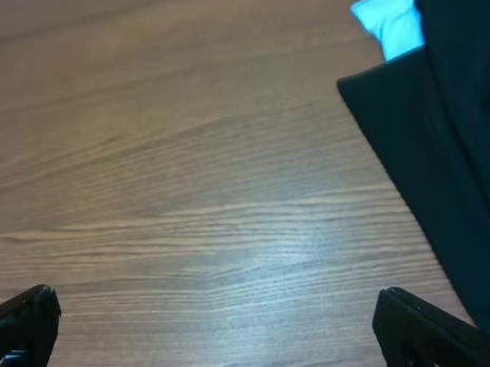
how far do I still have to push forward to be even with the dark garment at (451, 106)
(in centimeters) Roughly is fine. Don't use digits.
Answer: twenty-nine centimetres
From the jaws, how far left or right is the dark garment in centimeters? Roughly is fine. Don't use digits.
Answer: right: twenty-five centimetres
